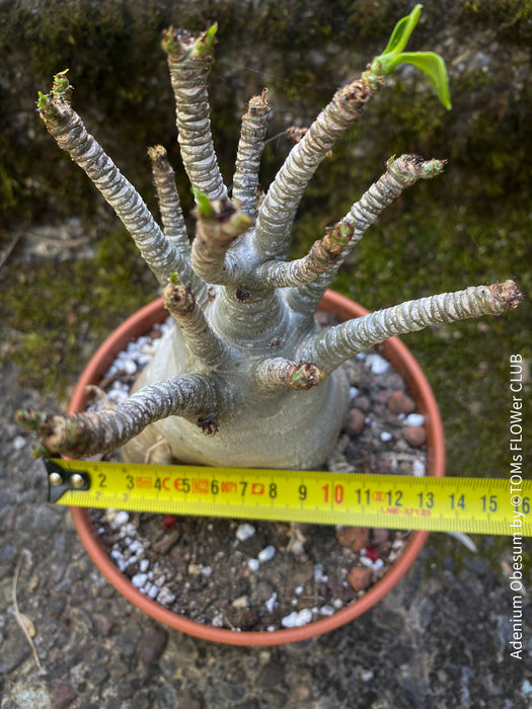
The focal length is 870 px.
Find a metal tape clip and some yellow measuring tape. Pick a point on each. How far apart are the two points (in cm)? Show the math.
Metal tape clip: at (64, 480), depth ≈ 31.8 cm
Yellow measuring tape: at (300, 495), depth ≈ 31.2 cm
Offset in the image plane ≈ 8.6 cm
Depth offset = 31.8 - 31.2 = 0.6 cm
Total distance = sqrt(offset in the image plane^2 + depth offset^2) = sqrt(8.6^2 + 0.6^2) = 8.6 cm
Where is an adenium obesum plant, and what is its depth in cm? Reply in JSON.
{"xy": [245, 282], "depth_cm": 24.9}
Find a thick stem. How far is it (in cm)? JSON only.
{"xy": [406, 321], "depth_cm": 24.2}
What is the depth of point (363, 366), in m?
0.374
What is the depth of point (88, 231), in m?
0.423
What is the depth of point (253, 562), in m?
0.327
